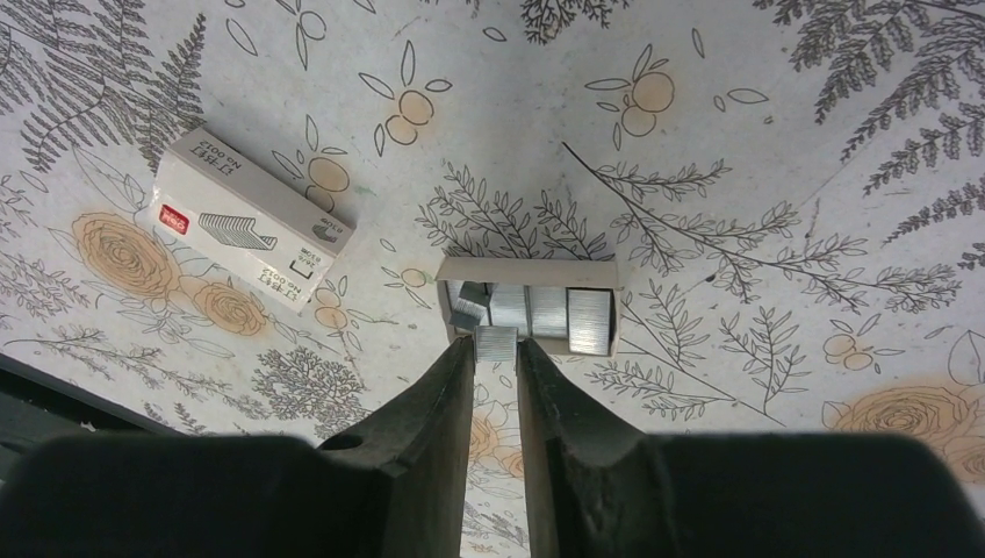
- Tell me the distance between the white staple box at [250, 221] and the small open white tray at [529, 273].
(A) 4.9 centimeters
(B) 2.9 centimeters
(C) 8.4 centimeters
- C
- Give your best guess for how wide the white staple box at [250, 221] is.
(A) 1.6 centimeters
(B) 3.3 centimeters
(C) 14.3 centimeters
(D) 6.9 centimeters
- B
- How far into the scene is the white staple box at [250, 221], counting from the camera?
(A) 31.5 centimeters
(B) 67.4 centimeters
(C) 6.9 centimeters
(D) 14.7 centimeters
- D
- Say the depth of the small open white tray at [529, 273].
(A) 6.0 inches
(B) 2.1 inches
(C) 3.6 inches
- A
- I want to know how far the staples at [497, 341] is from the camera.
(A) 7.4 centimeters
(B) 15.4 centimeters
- B
